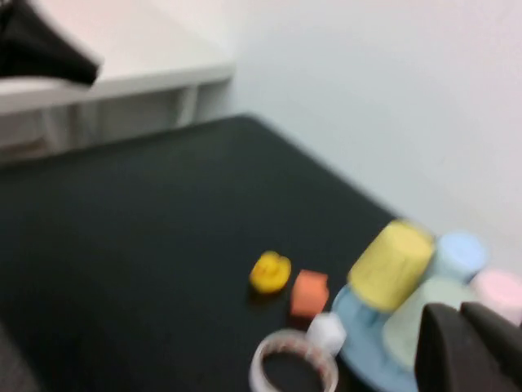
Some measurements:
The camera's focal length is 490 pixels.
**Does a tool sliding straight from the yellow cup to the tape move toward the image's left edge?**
yes

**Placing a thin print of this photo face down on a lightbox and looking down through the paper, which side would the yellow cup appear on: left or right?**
left

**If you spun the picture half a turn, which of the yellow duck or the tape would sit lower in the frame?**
the yellow duck

